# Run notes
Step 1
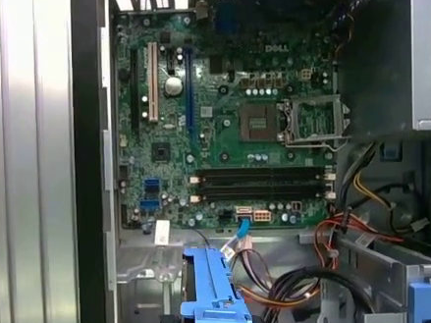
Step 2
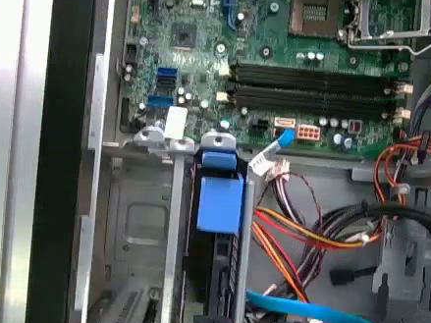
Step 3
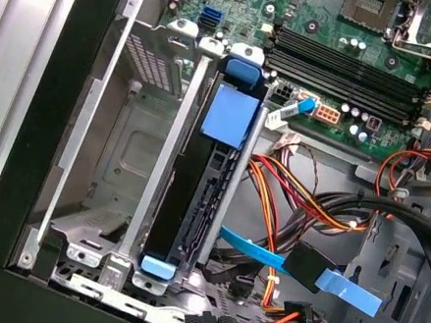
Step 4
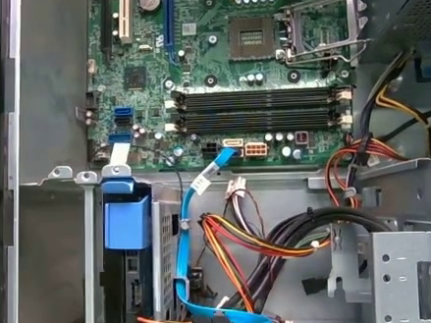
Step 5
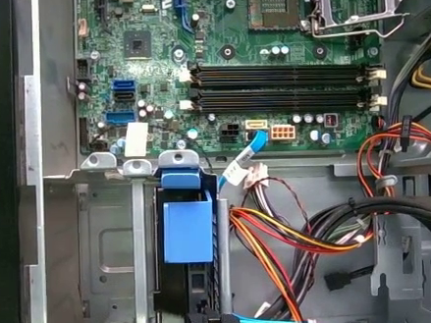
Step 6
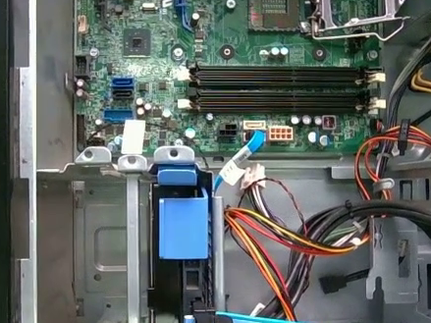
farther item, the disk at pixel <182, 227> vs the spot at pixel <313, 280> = the spot at pixel <313, 280>
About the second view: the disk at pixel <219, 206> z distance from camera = 0.192 m
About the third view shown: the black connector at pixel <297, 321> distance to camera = 0.172 m
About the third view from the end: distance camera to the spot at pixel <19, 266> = 0.246 m
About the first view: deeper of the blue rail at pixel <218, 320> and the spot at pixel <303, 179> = the spot at pixel <303, 179>
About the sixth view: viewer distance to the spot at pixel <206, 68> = 0.310 m
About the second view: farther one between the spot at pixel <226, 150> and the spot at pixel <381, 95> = the spot at pixel <381, 95>
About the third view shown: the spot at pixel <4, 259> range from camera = 0.169 m
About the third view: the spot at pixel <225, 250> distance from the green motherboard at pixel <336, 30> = 0.214 m
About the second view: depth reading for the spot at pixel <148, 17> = 0.334 m
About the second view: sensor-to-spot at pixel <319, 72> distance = 0.335 m
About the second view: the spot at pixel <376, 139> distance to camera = 0.343 m
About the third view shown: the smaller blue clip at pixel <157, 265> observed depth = 0.185 m
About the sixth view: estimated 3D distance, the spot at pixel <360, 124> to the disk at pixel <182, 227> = 0.217 m
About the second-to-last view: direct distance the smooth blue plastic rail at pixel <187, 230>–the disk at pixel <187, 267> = 0.017 m
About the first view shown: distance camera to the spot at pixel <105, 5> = 0.288 m
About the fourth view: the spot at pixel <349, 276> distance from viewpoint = 0.298 m
